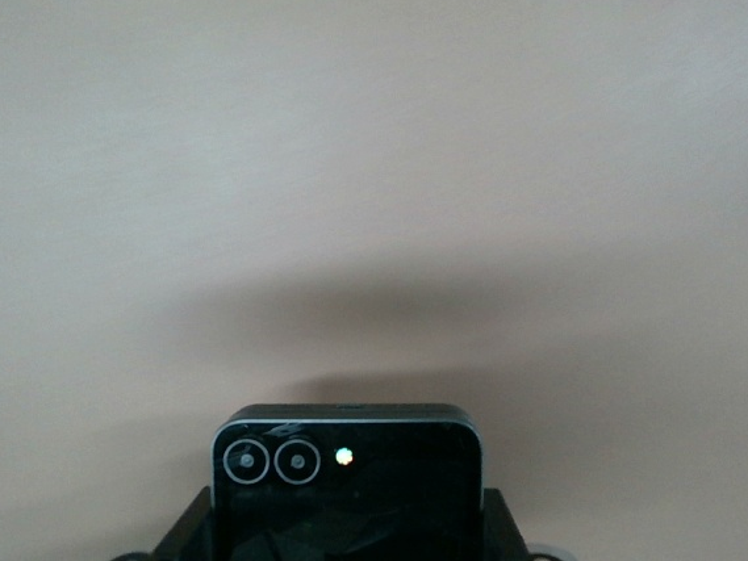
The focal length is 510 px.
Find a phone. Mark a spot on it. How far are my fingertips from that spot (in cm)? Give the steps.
Where the fingertips would meet: at (350, 507), depth ≈ 16.4 cm
Phone: at (347, 505), depth ≈ 13.8 cm
Forward = object depth - fingertip depth = 13.8 - 16.4 = -2.6 cm
Right of the fingertips ≈ 0.1 cm
Down from the fingertips ≈ -1.0 cm
Total distance = √(forward² + right² + down²) = √((-2.6)² + 0.1² + (-1.0)²) = 2.8 cm
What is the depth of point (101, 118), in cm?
18.1
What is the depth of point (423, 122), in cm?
19.8
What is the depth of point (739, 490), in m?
0.25
